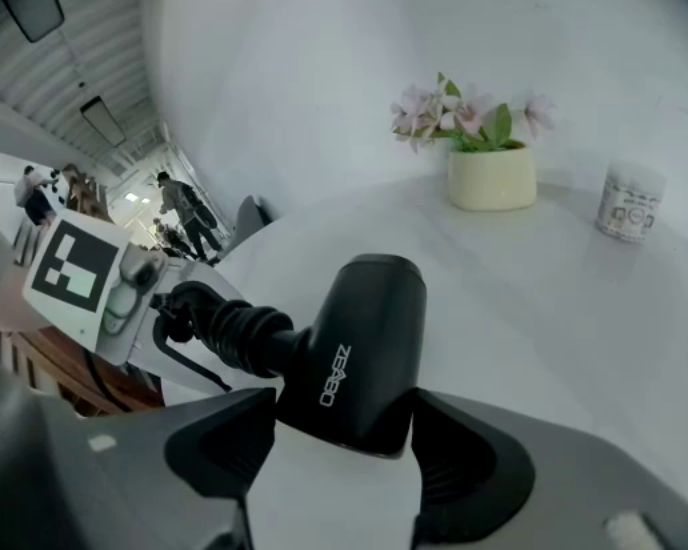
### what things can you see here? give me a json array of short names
["hair dryer", "potted flowers", "small jar", "white table", "black and white square marker", "gripper jaws", "people", "ceiling lights"]

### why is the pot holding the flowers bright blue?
it isn't blue, the pot is a cream or pale yellow colour.

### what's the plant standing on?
the white table

### Along the viewing direction, how far away is the flower pot at <491, 175>? Round it. Answer in a sentence.
The flower pot at <491, 175> appears at a camera distance of 20 cm.

### Check whether the distance from the camera to pixel <278, 145> exceeds 40 cm. Yes or no?
yes

### depth from camera for pixel <162, 365>
Round it. Answer in a sentence.
In camera coordinates, pixel <162, 365> has a depth of 12 cm.

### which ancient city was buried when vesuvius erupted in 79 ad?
pompeii

### Say the depth of pixel <231, 372>. Round it. Answer in a sentence.
The camera depth at pixel <231, 372> is 20 cm.

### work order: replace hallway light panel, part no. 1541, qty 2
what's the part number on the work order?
1541

